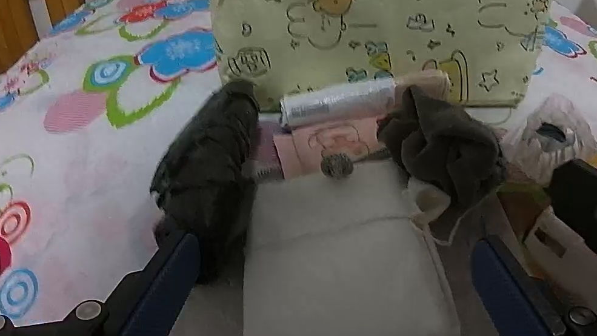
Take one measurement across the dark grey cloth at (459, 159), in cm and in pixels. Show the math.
Physical size ≈ 5.7 cm
Endpoints: (391, 111), (497, 186)
Apparent size = √((497 − 391)² + (186 − 111)²) = 130 px
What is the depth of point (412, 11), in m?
0.188
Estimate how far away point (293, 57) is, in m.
0.201
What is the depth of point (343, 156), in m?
0.148
